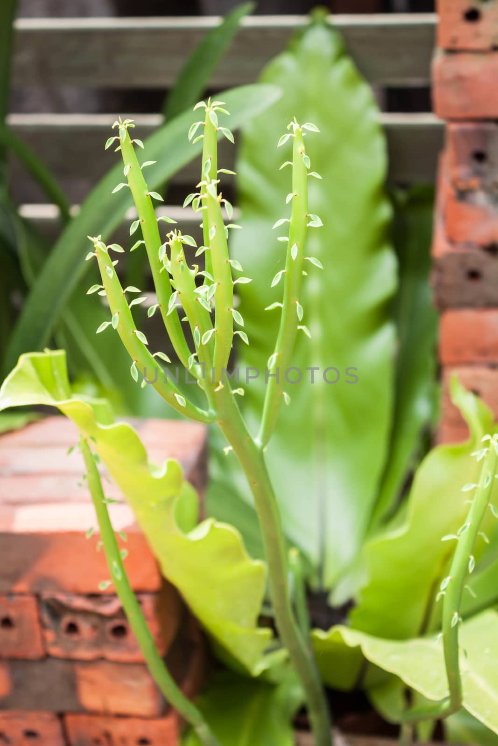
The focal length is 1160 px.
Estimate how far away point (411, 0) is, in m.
1.189
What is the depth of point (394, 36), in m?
1.173
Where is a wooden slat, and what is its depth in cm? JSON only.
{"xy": [92, 161], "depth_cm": 129.7}
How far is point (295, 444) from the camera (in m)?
0.998
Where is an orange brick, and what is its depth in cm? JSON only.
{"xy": [105, 625], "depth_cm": 77.3}
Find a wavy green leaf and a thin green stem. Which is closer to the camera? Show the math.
Wavy green leaf: at (335, 300), depth ≈ 103.7 cm
Thin green stem: at (289, 293), depth ≈ 61.5 cm
Depths: 61.5 < 103.7
Answer: thin green stem
